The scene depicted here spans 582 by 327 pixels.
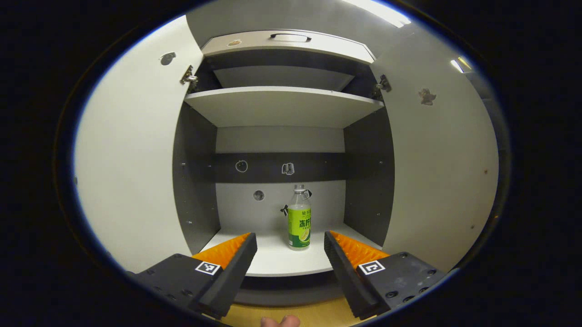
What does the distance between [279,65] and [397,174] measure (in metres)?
0.454

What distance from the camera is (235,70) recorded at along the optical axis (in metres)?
0.339

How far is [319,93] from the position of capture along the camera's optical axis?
27.5cm

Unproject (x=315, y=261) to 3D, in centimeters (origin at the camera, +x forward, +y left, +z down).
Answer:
(27.3, -6.1, 26.2)

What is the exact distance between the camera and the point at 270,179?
48.7cm

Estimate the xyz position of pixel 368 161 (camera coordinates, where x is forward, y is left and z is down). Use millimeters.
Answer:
(375, -227, -14)

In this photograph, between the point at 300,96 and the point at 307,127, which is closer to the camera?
the point at 300,96

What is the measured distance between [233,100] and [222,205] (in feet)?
1.285

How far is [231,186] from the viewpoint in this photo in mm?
469

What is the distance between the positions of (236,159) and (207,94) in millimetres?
279

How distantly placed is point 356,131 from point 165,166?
52.0cm

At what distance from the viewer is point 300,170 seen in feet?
1.646

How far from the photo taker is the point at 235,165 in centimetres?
47.6

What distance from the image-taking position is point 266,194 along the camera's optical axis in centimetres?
48.1

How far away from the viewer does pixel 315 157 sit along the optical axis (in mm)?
512

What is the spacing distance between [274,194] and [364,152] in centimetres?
33.1

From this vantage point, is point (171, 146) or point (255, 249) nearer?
point (255, 249)

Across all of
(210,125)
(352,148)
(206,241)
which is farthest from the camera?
(352,148)

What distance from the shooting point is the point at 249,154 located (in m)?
0.486

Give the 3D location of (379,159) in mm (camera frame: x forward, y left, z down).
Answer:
(326, -233, -18)

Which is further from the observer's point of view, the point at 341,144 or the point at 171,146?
the point at 341,144

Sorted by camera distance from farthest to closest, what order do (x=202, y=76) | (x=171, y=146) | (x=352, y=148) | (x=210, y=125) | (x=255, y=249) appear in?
(x=352, y=148) → (x=210, y=125) → (x=202, y=76) → (x=171, y=146) → (x=255, y=249)

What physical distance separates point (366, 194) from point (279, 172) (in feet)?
0.967
